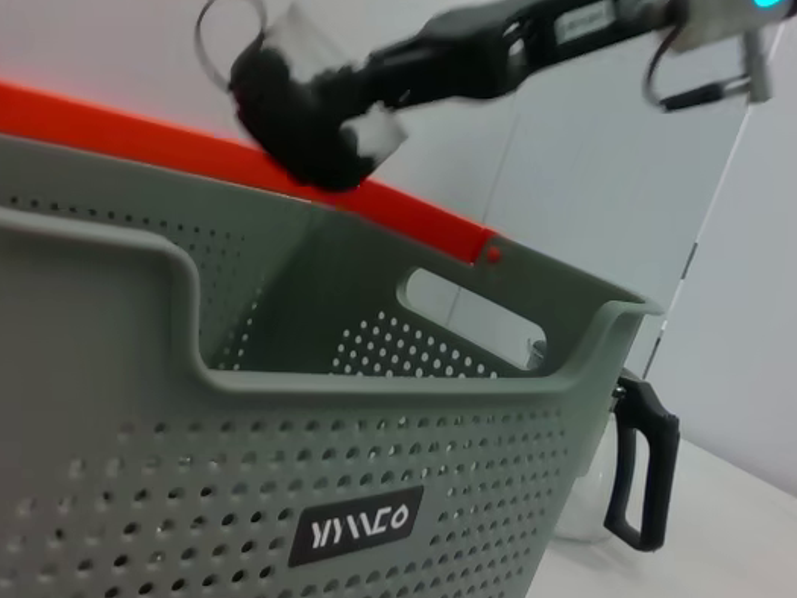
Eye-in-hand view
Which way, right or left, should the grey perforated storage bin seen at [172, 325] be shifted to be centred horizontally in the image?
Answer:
Right.
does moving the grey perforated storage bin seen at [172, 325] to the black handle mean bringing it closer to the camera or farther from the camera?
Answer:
Farther.
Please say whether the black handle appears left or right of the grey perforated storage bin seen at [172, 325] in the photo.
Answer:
Right.
